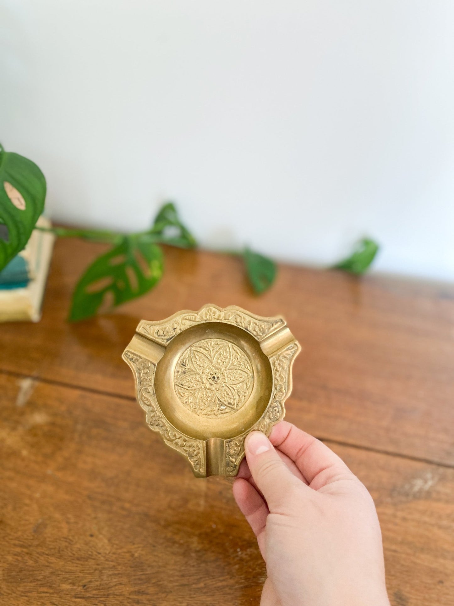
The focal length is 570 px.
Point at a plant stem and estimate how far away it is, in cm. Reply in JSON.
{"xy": [85, 234], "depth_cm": 53.8}
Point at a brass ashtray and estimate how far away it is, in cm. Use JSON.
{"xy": [212, 381], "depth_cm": 39.8}
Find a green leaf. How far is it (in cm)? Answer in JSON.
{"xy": [117, 276], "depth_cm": 49.9}
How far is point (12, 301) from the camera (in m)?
0.508
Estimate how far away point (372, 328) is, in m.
0.548
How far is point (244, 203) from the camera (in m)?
0.553
